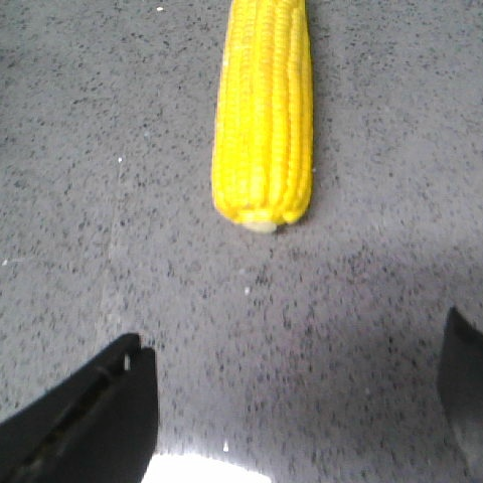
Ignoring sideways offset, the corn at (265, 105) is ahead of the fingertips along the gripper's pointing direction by 6 inches.
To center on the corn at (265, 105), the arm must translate left.
